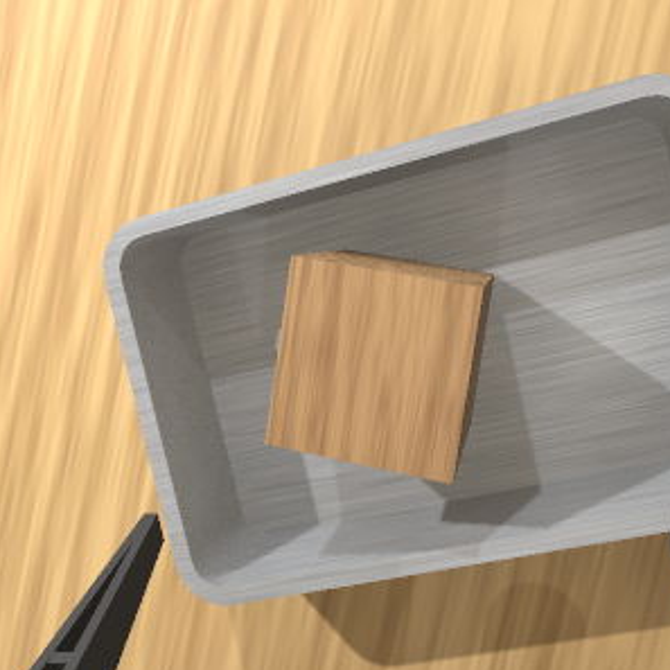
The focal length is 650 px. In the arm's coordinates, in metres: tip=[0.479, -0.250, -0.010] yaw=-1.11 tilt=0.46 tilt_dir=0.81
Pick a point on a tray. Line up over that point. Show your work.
Tray: at (571, 364)
Going straight down, the gripper lands at: (444, 457)
Gap right in the picture ≈ 0.034 m
Gap up in the picture ≈ 0.014 m
Picture right, in the arm's axes = (cos(yaw), sin(yaw)) = (cos(-1.11), sin(-1.11)) = (0.445, -0.896)
Picture up, in the arm's axes = (-sin(yaw), cos(yaw)) = (0.896, 0.445)
Move = gap right * picture right + gap up * picture up = 0.034 * (0.445, -0.896) + 0.014 * (0.896, 0.445) = (0.028, -0.024) m
Goal = tip + move = (0.479, -0.250) + (0.028, -0.024) = (0.507, -0.274) m
Length of the move = sqrt(0.028^2 + (-0.024)^2) = 0.037 m
Lined up already (within 0.02 m)? 0.037 >= 0.02, so no
